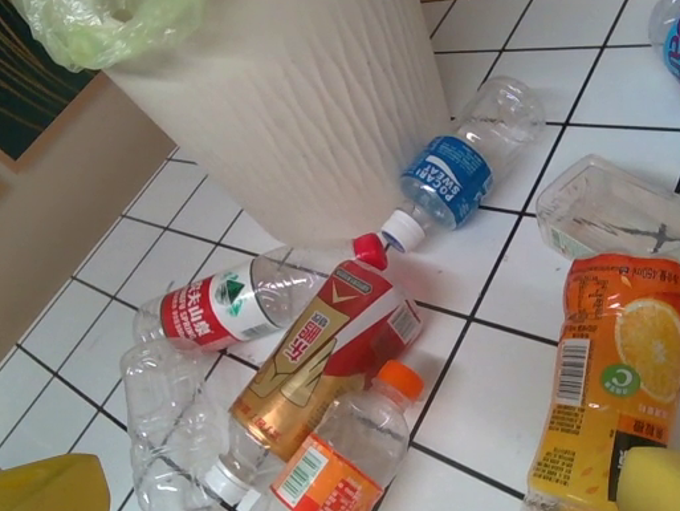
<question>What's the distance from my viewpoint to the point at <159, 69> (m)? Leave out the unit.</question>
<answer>0.323</answer>
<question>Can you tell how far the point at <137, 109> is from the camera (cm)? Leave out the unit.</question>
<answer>76.6</answer>
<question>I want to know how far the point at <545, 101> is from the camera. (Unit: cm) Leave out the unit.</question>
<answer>47.9</answer>
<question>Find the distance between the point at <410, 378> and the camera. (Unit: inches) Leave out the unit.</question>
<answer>13.1</answer>
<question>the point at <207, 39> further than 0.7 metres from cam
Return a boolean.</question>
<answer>False</answer>
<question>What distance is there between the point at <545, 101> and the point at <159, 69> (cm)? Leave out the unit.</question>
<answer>33.5</answer>
